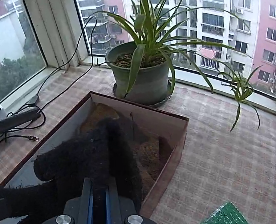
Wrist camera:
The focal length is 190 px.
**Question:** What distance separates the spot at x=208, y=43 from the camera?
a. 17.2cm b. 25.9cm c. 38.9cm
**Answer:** c.

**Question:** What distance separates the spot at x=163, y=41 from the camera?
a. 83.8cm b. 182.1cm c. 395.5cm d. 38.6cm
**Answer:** d.

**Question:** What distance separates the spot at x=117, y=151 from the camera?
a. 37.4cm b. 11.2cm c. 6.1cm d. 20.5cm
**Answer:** b.

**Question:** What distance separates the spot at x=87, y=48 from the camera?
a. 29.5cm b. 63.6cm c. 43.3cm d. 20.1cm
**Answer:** b.

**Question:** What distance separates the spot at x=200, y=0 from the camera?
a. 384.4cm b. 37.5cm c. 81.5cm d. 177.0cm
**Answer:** b.

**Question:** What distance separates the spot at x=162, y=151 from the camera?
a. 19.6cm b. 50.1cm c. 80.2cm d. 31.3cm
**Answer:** d.

